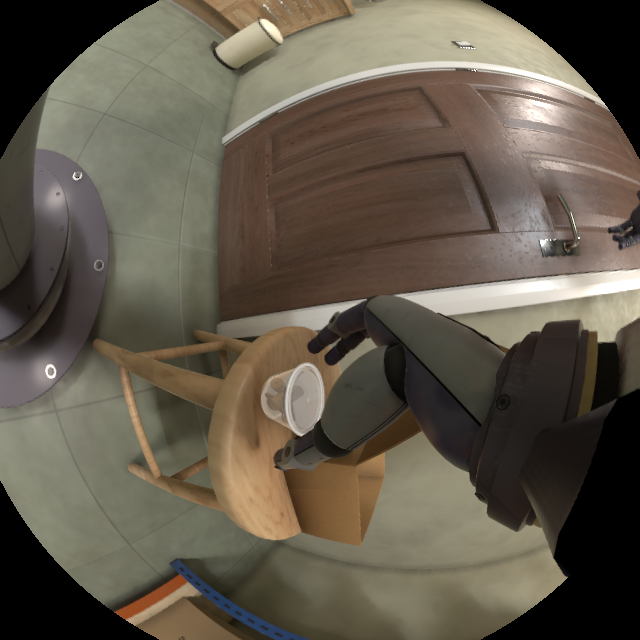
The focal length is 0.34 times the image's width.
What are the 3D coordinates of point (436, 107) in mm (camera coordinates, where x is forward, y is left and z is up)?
(339, -340, 619)

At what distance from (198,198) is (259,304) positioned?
0.457 meters

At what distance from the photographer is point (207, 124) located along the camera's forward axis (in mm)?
564

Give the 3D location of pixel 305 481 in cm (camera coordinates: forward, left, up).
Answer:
(17.3, 1.4, -16.1)

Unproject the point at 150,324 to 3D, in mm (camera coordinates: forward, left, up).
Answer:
(437, 438, -12)

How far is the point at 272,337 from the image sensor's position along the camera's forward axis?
0.690 ft

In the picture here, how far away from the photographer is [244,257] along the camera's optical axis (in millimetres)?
610

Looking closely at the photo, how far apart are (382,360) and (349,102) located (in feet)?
2.705

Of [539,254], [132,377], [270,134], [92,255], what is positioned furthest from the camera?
[270,134]

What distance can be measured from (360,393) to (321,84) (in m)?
0.982

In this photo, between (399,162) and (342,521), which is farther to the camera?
(399,162)

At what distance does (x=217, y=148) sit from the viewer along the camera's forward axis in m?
0.641

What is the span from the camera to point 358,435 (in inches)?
3.28

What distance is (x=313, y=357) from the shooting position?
0.281 m

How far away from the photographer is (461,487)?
1.193 ft

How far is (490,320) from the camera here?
35.3 centimetres

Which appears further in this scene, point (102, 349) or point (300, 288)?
point (300, 288)

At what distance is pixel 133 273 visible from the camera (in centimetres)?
39.4

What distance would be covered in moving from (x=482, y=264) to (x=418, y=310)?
16.44 inches

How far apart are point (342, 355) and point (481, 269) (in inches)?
14.90

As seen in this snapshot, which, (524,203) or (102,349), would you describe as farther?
(524,203)

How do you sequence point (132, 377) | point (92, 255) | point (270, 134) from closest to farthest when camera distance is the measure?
point (92, 255) < point (132, 377) < point (270, 134)

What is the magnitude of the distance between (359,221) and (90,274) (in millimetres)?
626
